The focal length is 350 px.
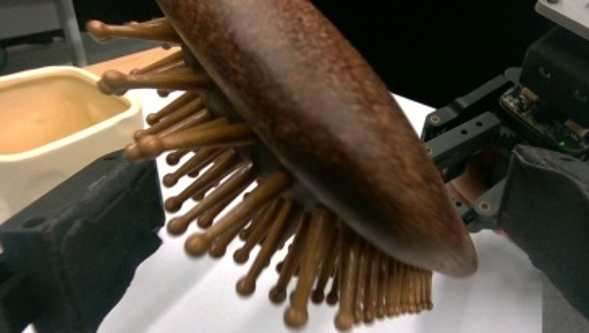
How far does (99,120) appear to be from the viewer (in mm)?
241

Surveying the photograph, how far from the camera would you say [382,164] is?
0.064 m

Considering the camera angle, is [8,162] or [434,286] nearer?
[8,162]

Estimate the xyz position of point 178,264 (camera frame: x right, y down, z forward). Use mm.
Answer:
(-82, 70, 251)

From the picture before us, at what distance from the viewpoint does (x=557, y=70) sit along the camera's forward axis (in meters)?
0.154

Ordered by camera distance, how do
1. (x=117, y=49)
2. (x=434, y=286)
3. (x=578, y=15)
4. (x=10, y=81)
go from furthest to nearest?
1. (x=117, y=49)
2. (x=434, y=286)
3. (x=10, y=81)
4. (x=578, y=15)

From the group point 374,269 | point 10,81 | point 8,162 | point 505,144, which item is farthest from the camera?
point 10,81

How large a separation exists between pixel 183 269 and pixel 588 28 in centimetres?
25.8

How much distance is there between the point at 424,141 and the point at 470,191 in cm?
4.3

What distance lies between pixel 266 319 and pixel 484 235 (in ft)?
0.715

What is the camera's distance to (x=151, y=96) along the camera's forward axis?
0.428 meters

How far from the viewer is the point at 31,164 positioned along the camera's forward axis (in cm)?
16.0

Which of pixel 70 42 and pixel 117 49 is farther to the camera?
pixel 117 49

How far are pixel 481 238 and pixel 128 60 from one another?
525 millimetres

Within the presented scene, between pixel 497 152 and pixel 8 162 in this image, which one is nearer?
pixel 8 162

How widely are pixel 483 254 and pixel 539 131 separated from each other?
6.60 inches

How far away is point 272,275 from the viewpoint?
0.253m

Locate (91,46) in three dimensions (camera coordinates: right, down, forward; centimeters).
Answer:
(-110.6, -65.8, 195.6)

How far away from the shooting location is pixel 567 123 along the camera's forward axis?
0.166 metres

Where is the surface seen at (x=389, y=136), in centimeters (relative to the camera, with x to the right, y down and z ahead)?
(1.8, -0.6, 6.5)

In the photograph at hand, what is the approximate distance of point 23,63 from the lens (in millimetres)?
1702

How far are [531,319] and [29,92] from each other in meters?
0.376

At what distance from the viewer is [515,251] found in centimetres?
30.6
